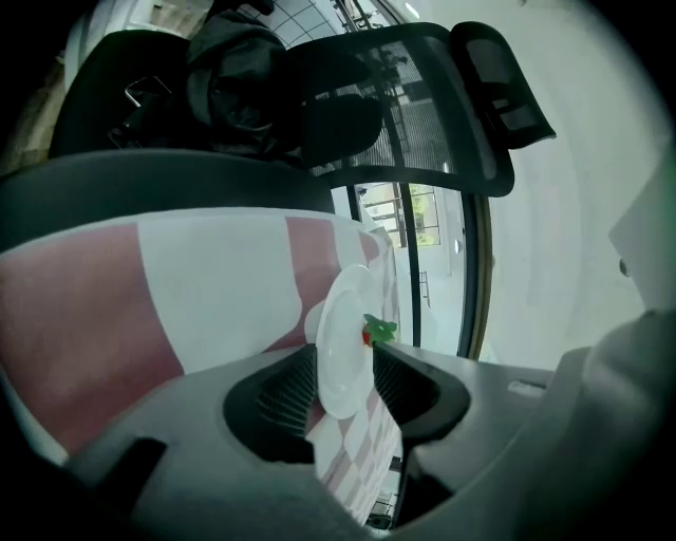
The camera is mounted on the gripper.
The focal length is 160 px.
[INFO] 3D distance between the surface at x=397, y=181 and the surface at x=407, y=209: 0.221 metres
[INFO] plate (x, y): x=340, y=354
